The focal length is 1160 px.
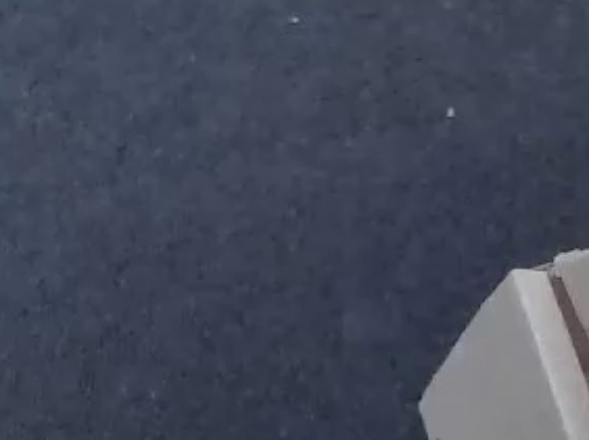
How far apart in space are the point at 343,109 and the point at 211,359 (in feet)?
0.24

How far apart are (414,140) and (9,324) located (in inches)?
4.31

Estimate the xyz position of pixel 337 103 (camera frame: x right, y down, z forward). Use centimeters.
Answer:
(1.1, -2.9, 28.9)

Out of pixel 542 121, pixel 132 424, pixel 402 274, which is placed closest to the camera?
pixel 132 424

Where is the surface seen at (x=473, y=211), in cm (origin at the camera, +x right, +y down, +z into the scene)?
(4.3, -0.2, 28.0)

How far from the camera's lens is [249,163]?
0.28 m

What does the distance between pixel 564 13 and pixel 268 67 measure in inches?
3.32

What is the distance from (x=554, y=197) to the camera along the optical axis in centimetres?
28.4

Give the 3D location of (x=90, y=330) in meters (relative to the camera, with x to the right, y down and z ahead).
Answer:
(-0.047, 0.025, 0.259)

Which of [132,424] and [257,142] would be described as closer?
[132,424]

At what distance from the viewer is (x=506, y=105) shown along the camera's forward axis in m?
0.29

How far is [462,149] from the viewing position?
28.7cm

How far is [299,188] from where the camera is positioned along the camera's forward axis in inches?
10.97

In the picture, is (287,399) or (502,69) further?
(502,69)

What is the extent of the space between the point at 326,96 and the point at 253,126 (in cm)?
2.0

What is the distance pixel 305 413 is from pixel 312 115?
76mm

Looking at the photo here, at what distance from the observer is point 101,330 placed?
0.26 m

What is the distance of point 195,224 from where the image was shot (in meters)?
0.27

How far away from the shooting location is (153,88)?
286 millimetres

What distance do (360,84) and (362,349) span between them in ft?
0.23

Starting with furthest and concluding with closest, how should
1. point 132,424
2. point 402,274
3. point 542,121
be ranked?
point 542,121 → point 402,274 → point 132,424

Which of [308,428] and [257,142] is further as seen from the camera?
[257,142]

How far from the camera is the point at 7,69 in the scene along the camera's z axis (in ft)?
0.94
